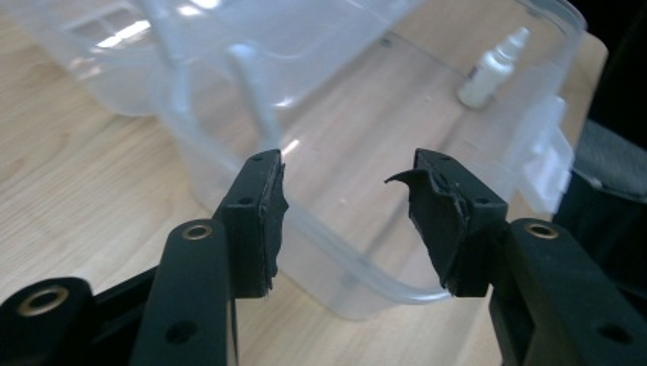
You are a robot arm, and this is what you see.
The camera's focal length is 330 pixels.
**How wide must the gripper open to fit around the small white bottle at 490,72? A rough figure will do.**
3 centimetres.

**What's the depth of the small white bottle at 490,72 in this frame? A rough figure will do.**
32 centimetres.

